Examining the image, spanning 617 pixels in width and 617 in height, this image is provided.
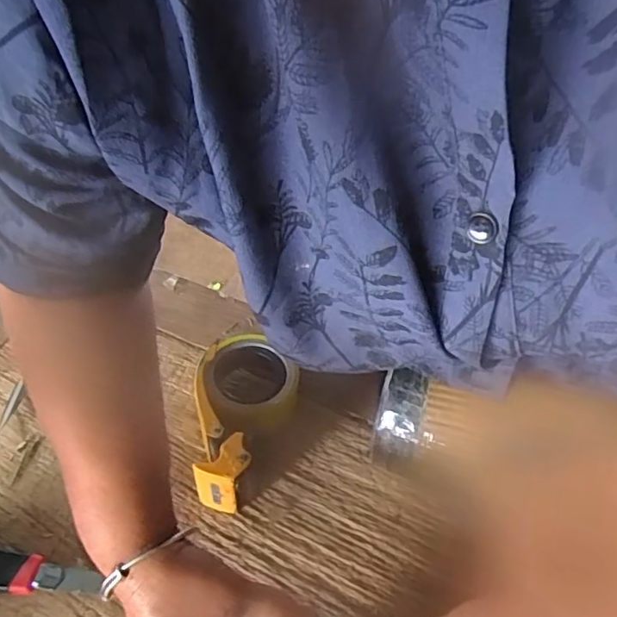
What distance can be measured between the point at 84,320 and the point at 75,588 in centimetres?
25.2

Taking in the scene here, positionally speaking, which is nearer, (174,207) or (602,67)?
(602,67)

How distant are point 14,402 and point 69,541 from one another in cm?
18.3

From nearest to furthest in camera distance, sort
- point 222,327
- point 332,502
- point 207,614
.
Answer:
point 207,614 < point 332,502 < point 222,327

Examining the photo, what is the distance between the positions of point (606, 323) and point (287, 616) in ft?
0.807

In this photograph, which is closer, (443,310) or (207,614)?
(443,310)

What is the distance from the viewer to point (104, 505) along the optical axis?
1.071 feet

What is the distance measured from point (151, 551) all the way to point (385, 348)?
0.609 ft

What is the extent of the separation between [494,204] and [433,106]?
4.6 cm

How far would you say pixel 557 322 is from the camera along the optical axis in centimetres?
24.0

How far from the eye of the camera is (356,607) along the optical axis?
45.8 centimetres

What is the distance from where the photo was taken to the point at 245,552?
484mm

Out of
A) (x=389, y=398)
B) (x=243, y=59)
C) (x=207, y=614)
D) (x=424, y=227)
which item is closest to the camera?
(x=243, y=59)

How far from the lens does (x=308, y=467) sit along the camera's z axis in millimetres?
541

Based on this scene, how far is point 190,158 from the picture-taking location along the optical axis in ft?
0.738

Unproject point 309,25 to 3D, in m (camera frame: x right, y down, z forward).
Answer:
(0.000, -0.089, 0.173)

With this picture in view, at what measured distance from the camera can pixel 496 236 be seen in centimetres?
22.2

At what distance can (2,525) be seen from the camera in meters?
0.491

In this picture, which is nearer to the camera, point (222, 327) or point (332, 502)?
point (332, 502)

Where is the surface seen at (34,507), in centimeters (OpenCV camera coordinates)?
(-25.4, 18.4, 50.5)

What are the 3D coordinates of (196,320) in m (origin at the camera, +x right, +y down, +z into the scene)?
(-0.140, 0.014, 0.680)

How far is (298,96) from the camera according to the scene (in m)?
0.189

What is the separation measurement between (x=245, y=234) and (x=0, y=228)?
0.168m
